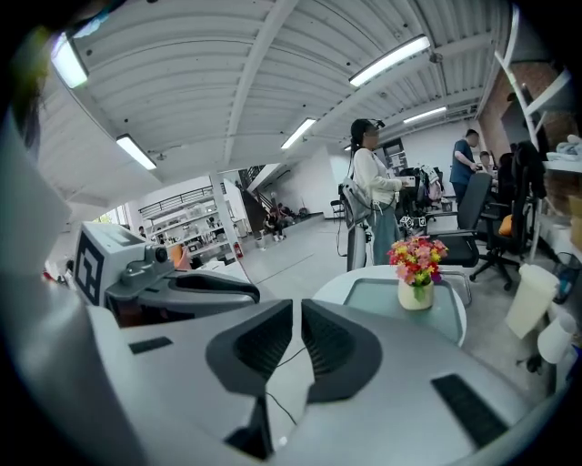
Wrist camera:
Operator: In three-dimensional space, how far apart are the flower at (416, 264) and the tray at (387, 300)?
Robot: ~0.18 m
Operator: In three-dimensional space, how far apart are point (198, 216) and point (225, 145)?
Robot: ~1.77 m
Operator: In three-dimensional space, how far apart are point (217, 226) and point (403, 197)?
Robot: ~3.89 m
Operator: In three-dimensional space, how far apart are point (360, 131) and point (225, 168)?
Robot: ~3.68 m
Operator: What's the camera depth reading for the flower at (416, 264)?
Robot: Roughly 0.25 m from the viewpoint.
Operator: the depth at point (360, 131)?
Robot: I'd say 0.90 m.
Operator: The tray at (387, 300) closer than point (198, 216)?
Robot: yes
